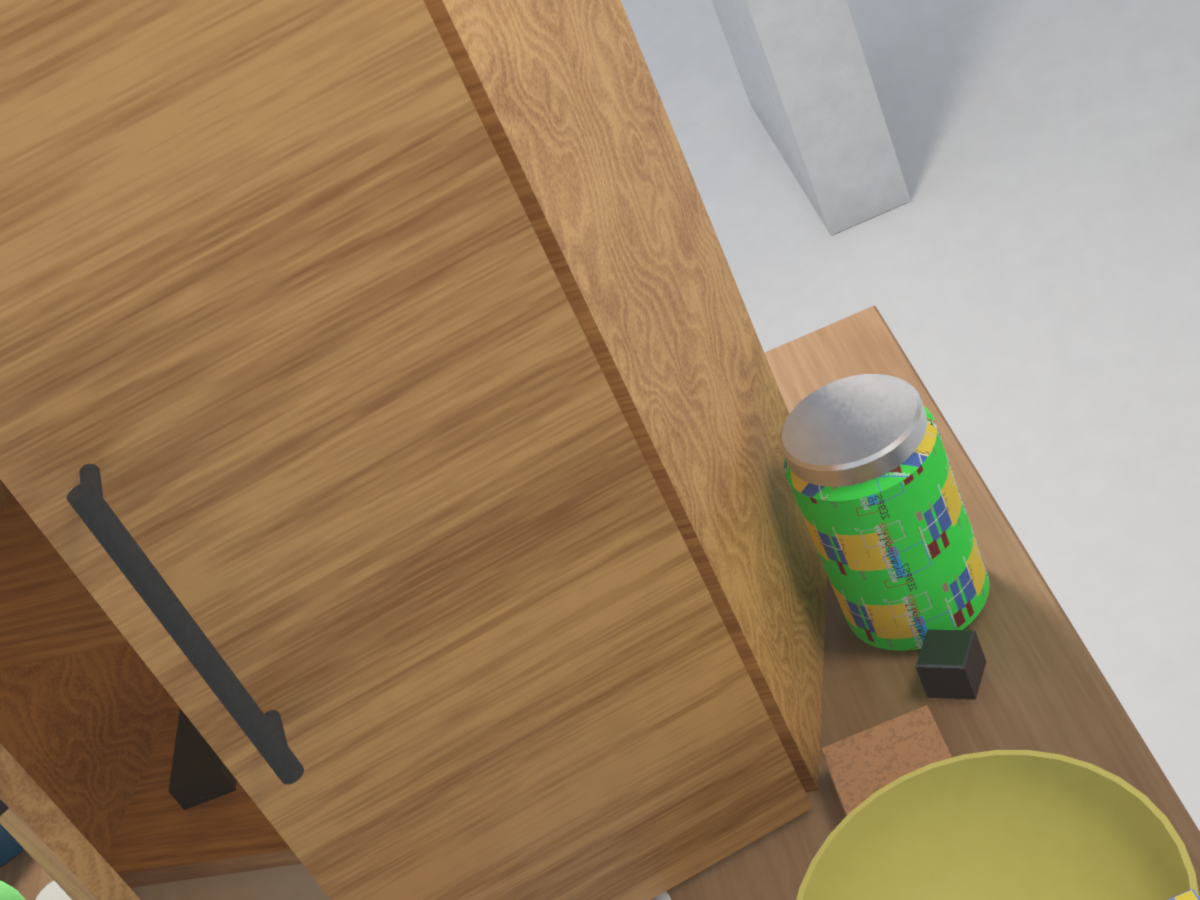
* **length estimate for the jar:** 14.7 cm
* **the cube at (x=951, y=664) width across:** 3.8 cm
* **width (the jar):** 8.2 cm
